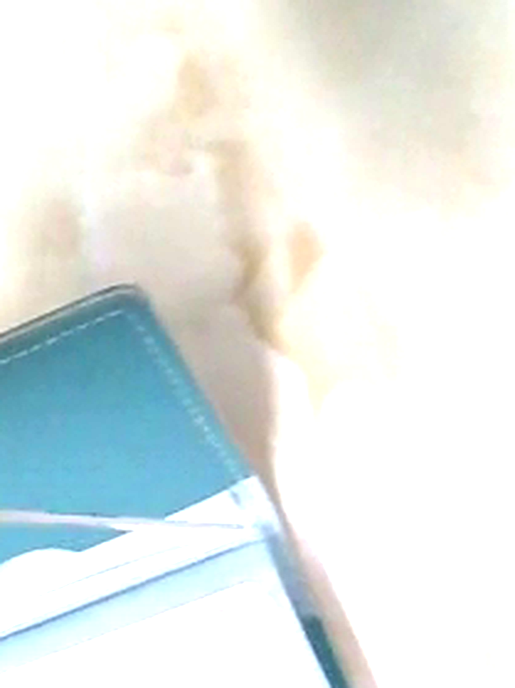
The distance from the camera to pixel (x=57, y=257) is 20.1 centimeters.
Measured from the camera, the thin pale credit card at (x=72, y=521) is 19.6 centimeters away.
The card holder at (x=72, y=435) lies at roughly 19.2 centimeters from the camera.
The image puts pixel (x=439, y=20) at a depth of 19.1 centimeters.
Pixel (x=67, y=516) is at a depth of 19.4 centimeters.
